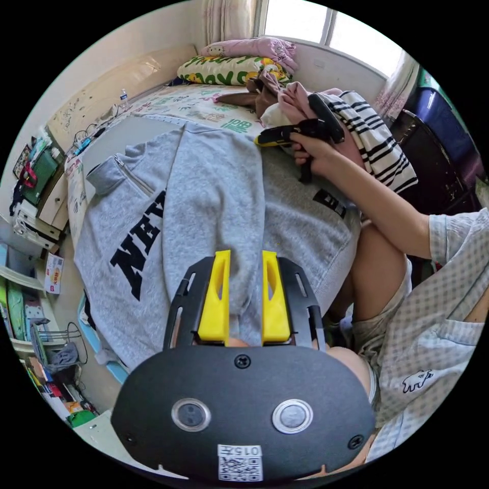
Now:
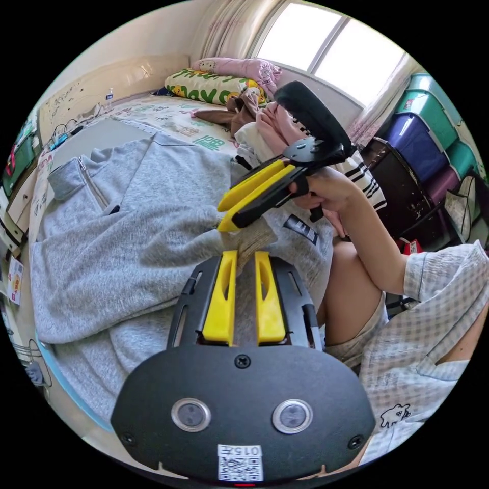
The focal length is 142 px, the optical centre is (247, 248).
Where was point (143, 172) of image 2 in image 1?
[182, 159]
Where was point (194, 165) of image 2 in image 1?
[227, 148]
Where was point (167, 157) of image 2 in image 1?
[201, 143]
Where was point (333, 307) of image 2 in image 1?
[360, 282]
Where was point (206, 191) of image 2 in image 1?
[240, 169]
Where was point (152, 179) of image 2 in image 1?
[191, 163]
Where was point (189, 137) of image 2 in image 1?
[216, 122]
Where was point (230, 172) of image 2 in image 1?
[260, 152]
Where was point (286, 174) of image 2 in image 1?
moved
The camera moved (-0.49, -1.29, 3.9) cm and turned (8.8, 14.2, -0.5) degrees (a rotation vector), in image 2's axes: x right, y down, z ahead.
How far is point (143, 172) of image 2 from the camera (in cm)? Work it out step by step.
In image 1: (182, 159)
Lens distortion: too large to triangulate
Depth ≈ 24.5 cm
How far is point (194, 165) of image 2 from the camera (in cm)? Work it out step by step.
In image 1: (227, 148)
Lens distortion: too large to triangulate
Depth ≈ 29.3 cm
